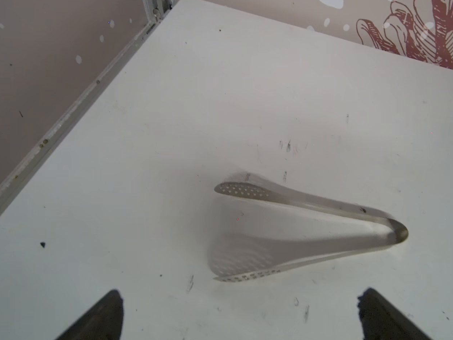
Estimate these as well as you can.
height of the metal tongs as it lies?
About 1.7 cm
